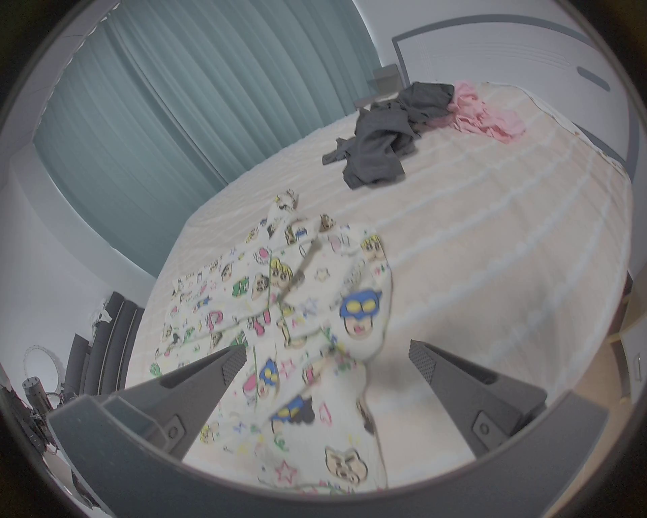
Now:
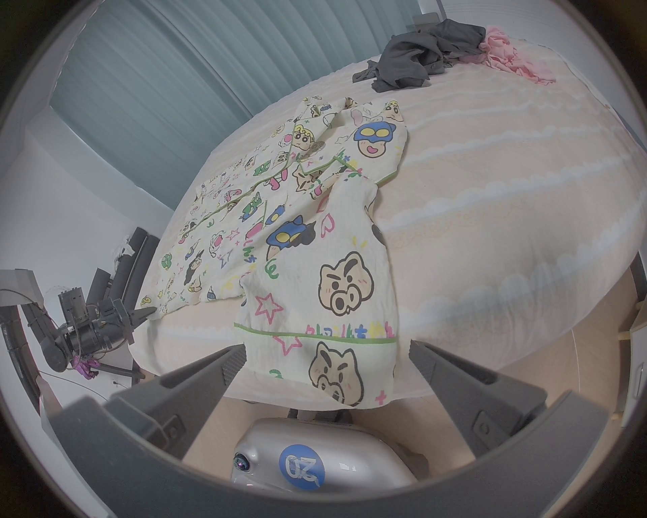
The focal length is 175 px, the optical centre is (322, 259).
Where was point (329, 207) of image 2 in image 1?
[322, 392]
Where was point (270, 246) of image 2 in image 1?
[273, 420]
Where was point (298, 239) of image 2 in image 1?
[298, 415]
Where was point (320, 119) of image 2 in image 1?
[296, 248]
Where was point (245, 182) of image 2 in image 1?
[226, 303]
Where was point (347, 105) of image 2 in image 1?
[323, 224]
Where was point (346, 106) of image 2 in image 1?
[322, 227]
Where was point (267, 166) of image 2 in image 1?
[245, 287]
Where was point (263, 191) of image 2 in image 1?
[248, 334]
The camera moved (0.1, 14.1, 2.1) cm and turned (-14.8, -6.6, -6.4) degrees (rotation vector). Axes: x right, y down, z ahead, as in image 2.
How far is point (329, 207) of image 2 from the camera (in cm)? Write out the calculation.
In image 1: (322, 392)
Lens distortion: too large to triangulate
Estimated depth ≈ 15.6 cm
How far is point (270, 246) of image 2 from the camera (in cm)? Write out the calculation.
In image 1: (273, 420)
Lens distortion: too large to triangulate
Estimated depth ≈ 16.9 cm
